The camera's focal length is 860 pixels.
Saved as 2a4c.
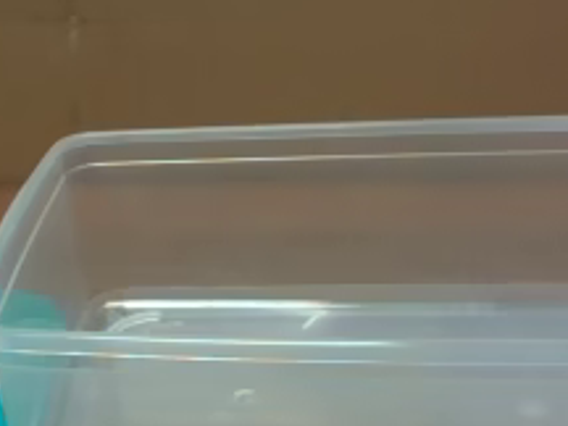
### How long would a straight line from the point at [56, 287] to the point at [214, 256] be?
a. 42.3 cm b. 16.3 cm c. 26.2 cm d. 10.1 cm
d

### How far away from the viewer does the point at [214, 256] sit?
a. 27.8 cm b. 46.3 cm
b

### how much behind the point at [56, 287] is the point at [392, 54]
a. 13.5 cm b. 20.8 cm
b

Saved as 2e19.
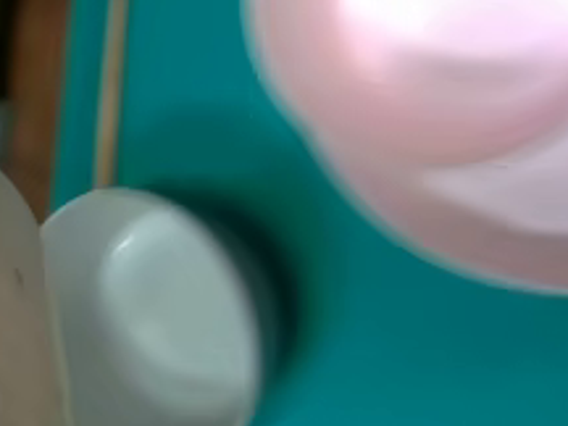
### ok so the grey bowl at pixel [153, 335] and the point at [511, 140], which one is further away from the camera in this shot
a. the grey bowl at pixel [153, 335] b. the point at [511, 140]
a

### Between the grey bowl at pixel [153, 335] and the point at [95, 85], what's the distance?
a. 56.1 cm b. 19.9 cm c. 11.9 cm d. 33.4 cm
c

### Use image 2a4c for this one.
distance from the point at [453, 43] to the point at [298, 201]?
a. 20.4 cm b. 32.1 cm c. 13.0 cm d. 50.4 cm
a

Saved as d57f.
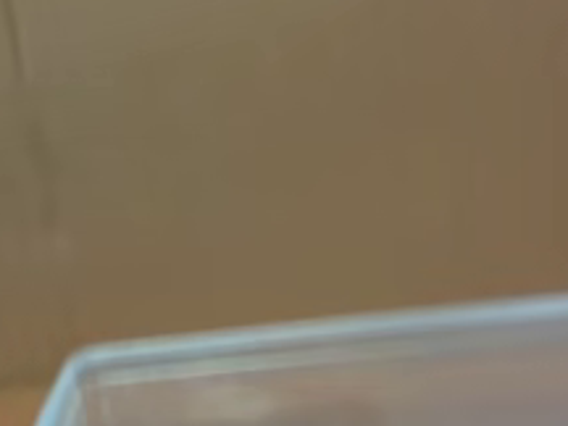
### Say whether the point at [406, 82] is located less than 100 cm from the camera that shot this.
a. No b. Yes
b

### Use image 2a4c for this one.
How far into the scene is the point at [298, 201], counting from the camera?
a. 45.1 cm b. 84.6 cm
a

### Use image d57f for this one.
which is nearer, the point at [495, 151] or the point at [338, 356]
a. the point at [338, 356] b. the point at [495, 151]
a

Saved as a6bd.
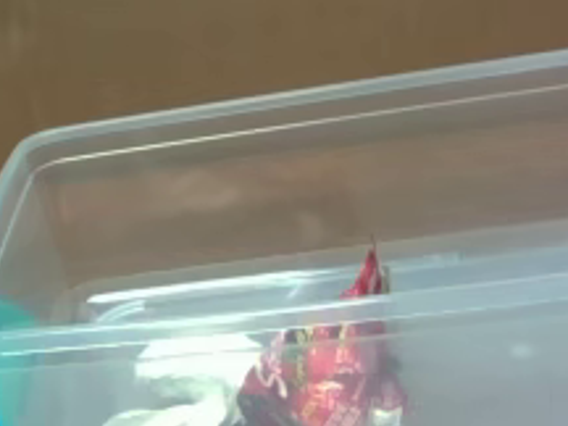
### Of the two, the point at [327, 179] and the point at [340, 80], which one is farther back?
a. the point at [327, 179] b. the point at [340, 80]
b

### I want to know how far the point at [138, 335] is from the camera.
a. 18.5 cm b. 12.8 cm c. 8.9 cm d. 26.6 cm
d

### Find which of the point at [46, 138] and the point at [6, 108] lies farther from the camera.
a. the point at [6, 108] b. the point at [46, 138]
a

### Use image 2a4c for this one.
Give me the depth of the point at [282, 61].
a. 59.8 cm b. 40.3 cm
a

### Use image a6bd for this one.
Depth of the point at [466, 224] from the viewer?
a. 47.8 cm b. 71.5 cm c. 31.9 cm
a

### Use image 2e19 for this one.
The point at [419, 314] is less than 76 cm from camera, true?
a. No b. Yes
b

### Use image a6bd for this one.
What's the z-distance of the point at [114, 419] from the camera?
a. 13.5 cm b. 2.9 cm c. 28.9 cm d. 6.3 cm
c

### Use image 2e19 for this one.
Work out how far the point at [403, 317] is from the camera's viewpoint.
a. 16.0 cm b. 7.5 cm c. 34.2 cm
c

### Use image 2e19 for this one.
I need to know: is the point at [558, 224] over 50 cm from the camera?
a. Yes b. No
b

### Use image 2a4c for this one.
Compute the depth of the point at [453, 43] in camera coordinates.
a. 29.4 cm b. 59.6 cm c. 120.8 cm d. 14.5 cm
b

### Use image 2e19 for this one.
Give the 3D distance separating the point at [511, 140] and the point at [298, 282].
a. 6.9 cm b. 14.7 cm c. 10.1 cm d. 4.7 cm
c

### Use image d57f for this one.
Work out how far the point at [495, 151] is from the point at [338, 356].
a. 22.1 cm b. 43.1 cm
a

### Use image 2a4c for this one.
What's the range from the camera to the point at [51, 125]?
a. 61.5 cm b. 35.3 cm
a

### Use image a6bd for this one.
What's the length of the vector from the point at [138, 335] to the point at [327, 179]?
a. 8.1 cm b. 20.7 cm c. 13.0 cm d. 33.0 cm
b

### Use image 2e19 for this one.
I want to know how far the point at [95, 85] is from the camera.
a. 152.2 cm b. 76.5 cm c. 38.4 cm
c

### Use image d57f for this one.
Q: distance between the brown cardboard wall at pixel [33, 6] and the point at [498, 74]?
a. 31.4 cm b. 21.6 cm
a

